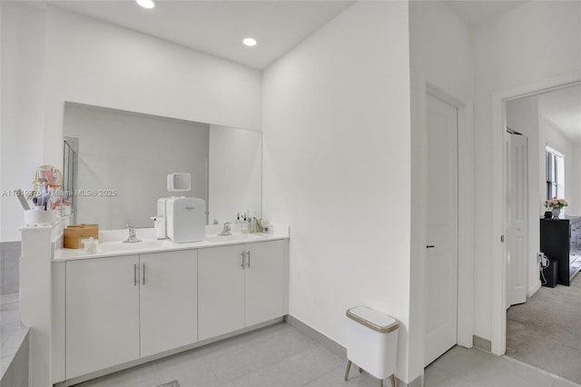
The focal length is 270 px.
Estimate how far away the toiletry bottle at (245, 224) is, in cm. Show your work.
Endpoints: (245, 212), (245, 233)
True size ≈ 23.6 cm
Apparent size = 233 - 212 = 21 px
Depth = focal length × true size / apparent size = 270 × 23.6 / 21 = 303.4 cm
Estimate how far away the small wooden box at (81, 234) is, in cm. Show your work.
Endpoints: (63, 236), (98, 236)
True size ≈ 28.0 cm
Apparent size = 98 - 63 = 35 px
Depth = focal length × true size / apparent size = 270 × 28.0 / 35 = 216.0 cm
